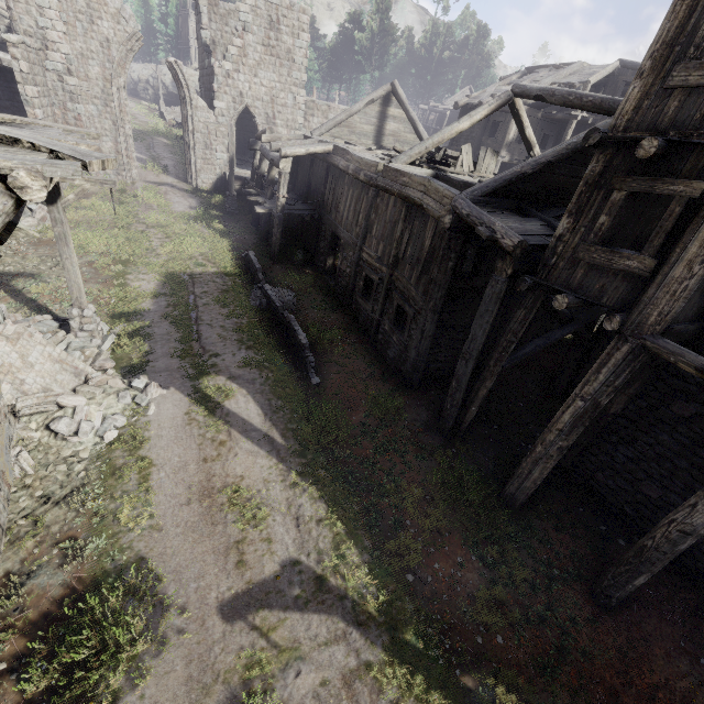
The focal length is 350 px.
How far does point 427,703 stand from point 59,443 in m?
8.77

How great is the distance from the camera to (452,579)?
7.10 meters

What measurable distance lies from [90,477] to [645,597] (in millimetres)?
11899

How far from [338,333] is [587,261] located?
8155mm

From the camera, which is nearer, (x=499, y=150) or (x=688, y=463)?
(x=688, y=463)

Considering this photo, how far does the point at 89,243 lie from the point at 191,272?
4.24 meters

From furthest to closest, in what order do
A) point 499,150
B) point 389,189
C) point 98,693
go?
point 499,150, point 389,189, point 98,693

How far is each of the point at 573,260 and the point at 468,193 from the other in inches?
138

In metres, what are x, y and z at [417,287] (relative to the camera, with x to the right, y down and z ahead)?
(2.05, -2.01, 11.01)

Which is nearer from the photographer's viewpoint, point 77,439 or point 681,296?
point 681,296

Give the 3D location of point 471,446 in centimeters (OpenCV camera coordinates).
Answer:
(346, 273, 1022)

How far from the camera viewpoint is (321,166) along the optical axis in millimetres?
17078

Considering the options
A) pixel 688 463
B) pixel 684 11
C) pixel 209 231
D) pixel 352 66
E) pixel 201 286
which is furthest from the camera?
pixel 352 66

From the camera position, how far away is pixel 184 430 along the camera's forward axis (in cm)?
859

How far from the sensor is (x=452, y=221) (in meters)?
9.34

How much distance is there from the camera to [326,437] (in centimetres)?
940

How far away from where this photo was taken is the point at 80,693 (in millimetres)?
4934

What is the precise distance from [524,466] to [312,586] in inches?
211

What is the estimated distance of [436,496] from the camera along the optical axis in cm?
846

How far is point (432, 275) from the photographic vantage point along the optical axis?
10172mm

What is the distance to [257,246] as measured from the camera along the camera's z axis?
18.8 metres

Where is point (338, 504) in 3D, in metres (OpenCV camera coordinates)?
(-0.31, 3.40, 7.85)

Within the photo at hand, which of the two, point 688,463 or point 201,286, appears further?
point 201,286
